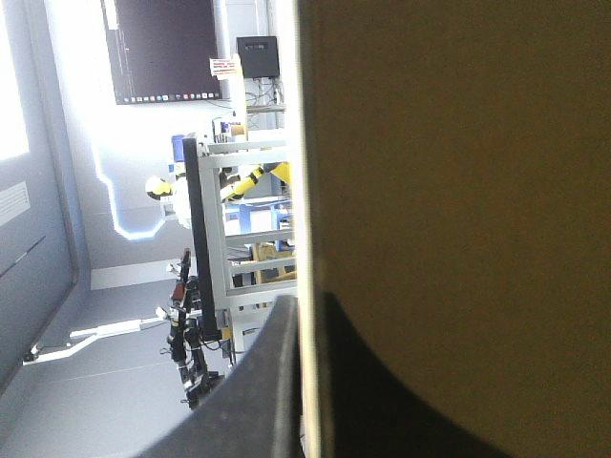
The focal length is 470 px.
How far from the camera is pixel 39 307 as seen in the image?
453.2 cm

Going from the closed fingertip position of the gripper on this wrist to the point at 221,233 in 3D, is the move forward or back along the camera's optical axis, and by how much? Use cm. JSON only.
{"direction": "forward", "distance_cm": 202.4}

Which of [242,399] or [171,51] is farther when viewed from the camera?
[171,51]

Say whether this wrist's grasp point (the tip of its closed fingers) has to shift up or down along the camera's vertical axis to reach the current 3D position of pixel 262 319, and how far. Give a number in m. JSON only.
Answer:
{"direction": "down", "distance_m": 0.520}

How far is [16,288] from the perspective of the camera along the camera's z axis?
4.211 metres

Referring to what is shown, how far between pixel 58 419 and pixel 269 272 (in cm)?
200.5

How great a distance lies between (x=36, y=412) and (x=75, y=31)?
3559 millimetres

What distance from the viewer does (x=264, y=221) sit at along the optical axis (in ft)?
17.632

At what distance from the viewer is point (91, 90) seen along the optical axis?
16.158 feet

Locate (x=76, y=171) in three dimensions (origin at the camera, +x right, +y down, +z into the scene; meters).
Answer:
(-2.375, -0.363, 5.025)

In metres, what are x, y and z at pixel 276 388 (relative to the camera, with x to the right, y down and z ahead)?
(-0.004, 0.030, 0.076)

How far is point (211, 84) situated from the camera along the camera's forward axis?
5.209 metres

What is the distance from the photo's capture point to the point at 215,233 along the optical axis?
2.132 m

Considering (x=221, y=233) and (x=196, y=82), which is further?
(x=196, y=82)

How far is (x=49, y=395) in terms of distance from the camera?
3.988 metres

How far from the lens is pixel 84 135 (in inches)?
196.41

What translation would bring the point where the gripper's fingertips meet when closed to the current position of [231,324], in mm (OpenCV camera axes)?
(-330, 528, 2091)

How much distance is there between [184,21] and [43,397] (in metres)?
3.820

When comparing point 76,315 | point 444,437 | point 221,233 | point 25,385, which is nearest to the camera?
point 444,437

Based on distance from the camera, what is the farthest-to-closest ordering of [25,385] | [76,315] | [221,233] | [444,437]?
[76,315]
[25,385]
[221,233]
[444,437]

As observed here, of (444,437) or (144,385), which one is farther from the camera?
(144,385)

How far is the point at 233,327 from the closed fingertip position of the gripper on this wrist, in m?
2.199

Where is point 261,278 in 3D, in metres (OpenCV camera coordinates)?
(-0.339, 0.605, 3.918)

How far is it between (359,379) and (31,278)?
5.086 m

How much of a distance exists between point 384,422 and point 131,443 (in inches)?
161.20

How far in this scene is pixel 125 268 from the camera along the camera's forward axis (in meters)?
5.343

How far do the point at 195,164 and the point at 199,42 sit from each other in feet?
11.485
